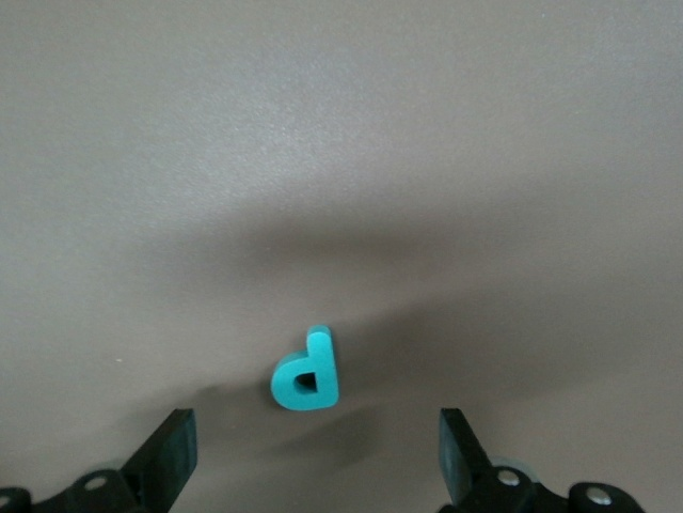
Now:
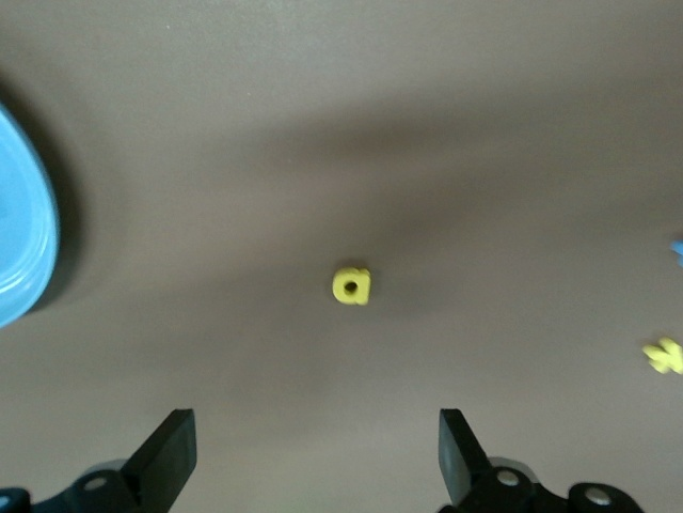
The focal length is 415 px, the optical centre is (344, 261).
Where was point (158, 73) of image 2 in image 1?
[107, 418]
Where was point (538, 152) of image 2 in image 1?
[643, 450]
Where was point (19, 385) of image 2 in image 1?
out of view
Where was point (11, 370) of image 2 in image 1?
out of view
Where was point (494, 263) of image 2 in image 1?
out of view
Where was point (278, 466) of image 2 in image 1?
out of view
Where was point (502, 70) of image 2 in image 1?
[576, 359]
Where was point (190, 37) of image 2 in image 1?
[152, 371]
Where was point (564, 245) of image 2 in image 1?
out of view
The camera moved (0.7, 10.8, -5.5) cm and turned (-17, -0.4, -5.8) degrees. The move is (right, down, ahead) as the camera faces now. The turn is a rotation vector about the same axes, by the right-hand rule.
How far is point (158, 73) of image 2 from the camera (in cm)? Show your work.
In image 1: (107, 418)
Lens distortion: small
With the camera's turn undone = (107, 418) rotated by (17, 0.4, 5.8) degrees = (116, 265)
Disparity in y = 265 - 73 = 192 px
Pixels from centre = 265 - 261 = 4 px
Depth = (focal length * move down - pixels from centre * move ahead) / disparity = (415 * 10.8 - 4 * (-5.5)) / 192 = (4482 - (-22)) / 192 = 4504 / 192 = 23.5 cm
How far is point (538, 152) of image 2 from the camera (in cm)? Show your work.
In image 1: (643, 450)
Lens distortion: small
With the camera's turn undone = (643, 450) rotated by (17, 0.4, 5.8) degrees = (607, 342)
Disparity in y = 342 - 152 = 190 px
Pixels from centre = 342 - 261 = 81 px
Depth = (focal length * move down - pixels from centre * move ahead) / disparity = (415 * 10.8 - 81 * (-5.5)) / 190 = (4482 - (-445.5)) / 190 = 4927.5 / 190 = 25.9 cm
